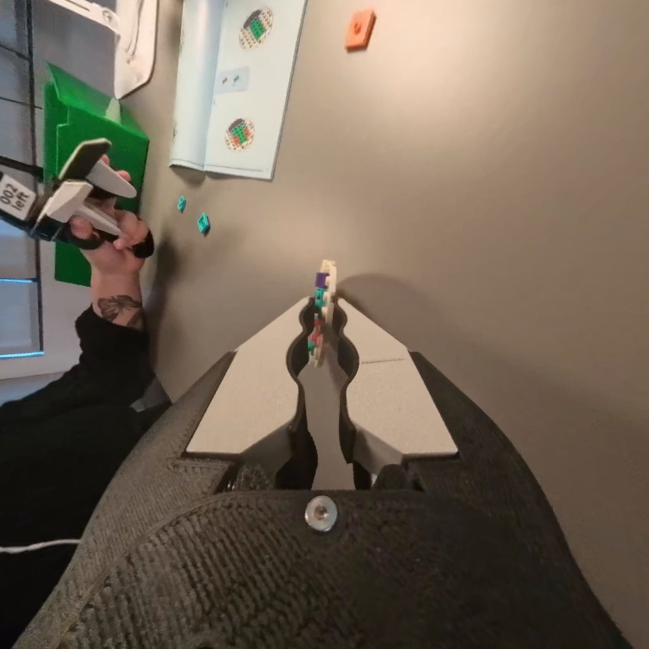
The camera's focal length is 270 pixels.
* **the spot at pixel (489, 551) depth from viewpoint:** 5 cm.
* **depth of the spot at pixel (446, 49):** 14 cm.
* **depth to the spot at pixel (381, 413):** 7 cm.
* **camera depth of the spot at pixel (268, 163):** 23 cm.
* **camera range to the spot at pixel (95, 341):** 44 cm.
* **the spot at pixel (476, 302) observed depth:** 13 cm.
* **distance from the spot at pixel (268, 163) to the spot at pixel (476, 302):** 20 cm.
